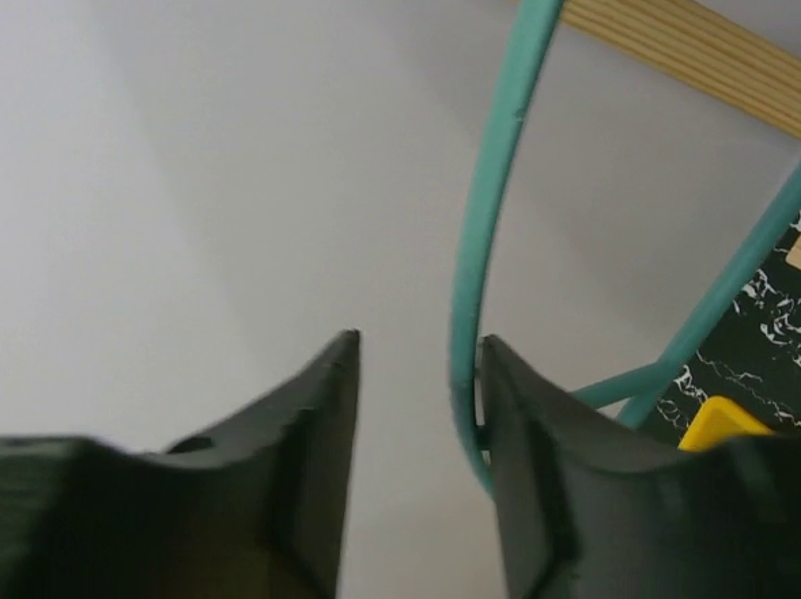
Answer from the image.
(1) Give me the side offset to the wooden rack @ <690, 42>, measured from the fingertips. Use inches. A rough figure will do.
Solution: right: 7 in
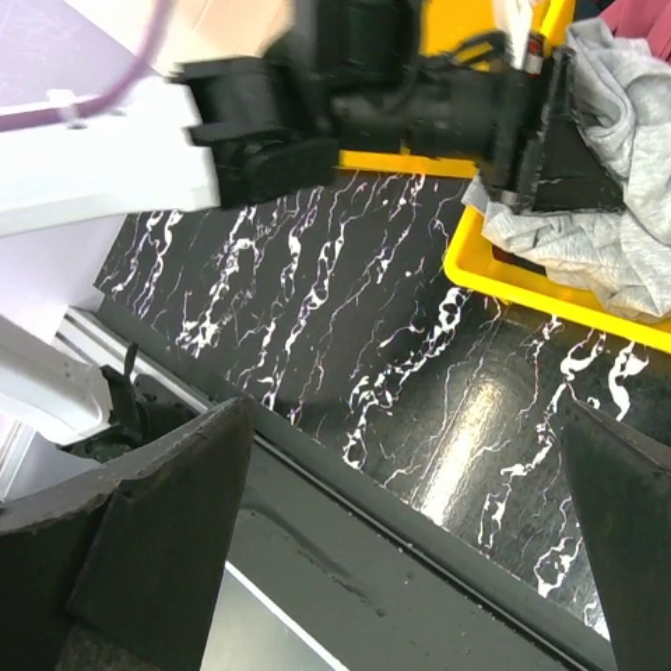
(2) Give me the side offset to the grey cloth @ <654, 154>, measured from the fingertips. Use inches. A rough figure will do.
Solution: right: 6 in
